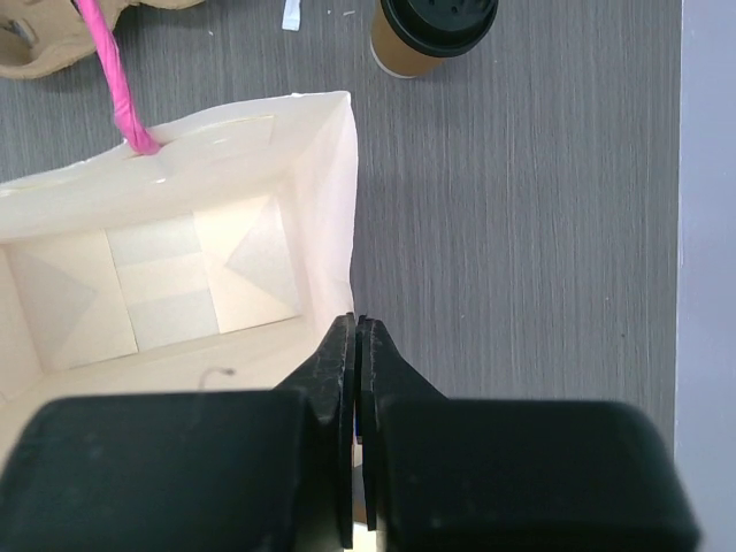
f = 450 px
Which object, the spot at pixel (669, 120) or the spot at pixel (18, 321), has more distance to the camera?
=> the spot at pixel (669, 120)
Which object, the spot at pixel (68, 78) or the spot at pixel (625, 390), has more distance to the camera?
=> the spot at pixel (625, 390)
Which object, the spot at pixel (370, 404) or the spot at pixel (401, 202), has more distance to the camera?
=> the spot at pixel (401, 202)
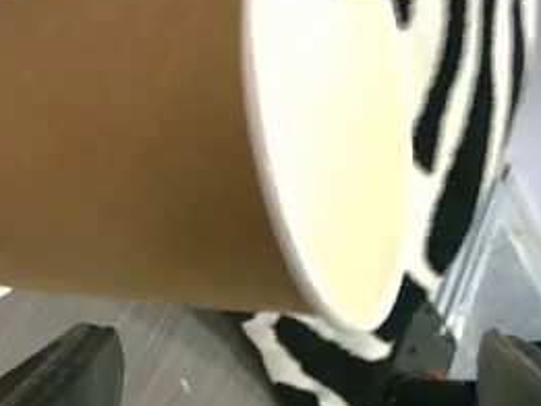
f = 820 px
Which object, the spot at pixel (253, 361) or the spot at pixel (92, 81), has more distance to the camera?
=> the spot at pixel (253, 361)
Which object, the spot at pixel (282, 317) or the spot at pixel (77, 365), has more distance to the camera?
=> the spot at pixel (282, 317)
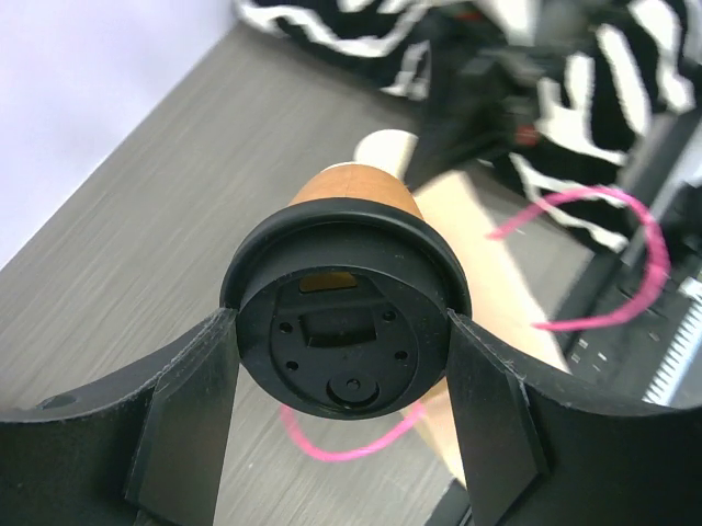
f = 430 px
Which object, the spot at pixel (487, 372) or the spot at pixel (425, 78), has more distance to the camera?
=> the spot at pixel (425, 78)
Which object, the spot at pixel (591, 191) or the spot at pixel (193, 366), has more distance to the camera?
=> the spot at pixel (591, 191)
